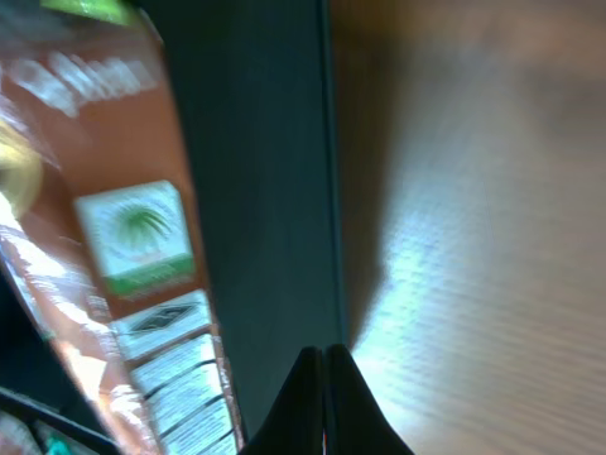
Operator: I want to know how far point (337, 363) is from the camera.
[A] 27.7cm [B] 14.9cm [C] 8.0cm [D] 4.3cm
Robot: [C]
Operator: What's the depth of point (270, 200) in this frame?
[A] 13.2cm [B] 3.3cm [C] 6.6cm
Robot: [A]
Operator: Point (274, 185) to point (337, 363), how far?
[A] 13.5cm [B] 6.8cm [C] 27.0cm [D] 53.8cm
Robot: [B]
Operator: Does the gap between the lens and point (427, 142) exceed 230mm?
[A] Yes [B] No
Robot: [B]
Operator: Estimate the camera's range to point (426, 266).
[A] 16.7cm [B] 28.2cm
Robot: [A]
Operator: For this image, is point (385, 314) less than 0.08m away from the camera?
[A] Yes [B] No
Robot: [B]
